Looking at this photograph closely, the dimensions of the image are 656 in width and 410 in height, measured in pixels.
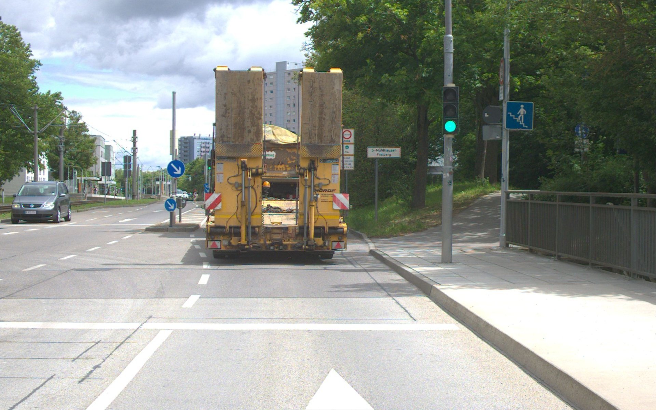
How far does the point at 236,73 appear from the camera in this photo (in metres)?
20.1

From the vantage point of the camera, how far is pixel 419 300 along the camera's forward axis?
15.4 meters

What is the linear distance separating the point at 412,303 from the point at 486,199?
73.7 feet

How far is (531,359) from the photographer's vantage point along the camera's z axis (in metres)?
9.66

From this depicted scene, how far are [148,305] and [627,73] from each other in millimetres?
9944

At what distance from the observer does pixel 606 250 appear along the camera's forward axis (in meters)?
18.1

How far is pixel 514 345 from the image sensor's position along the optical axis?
10473mm

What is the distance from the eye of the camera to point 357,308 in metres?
14.5

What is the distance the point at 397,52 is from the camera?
34.4 m

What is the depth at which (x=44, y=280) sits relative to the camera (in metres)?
17.9

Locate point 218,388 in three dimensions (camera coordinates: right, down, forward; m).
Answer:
(-0.81, 1.41, 8.80)

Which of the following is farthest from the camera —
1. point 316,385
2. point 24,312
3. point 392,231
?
point 392,231

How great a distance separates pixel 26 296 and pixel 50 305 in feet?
3.81

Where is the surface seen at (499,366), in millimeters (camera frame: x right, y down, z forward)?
(1476, 1397, 9954)

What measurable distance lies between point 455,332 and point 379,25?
73.7 ft

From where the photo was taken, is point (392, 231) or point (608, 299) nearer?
point (608, 299)

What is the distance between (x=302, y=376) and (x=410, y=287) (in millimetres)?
7767

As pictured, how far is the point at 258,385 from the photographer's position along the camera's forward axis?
8.96m

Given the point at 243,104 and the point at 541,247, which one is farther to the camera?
the point at 541,247

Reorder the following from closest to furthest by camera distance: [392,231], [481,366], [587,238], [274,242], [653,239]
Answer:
[481,366] → [653,239] → [587,238] → [274,242] → [392,231]

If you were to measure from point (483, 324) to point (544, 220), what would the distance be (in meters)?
10.4

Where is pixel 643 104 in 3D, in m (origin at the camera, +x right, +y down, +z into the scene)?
(5.35, -1.61, 19.70)

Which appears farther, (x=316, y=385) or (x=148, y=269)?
(x=148, y=269)
